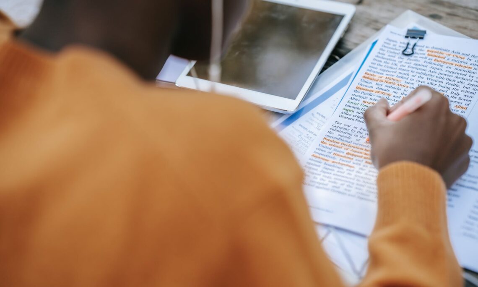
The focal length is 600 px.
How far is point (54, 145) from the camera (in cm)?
40.4
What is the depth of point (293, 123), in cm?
68.5
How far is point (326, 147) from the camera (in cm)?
64.7
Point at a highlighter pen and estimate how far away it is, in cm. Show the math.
Location: (410, 105)
Edges: (366, 137), (430, 91)
Apparent size = sqrt((430 - 366)^2 + (137 - 91)^2) = 79 px
Physical size: about 8.0 cm
Distance from the camera = focal length * physical size / apparent size = 600 * 8.0 / 79 = 60.8 cm
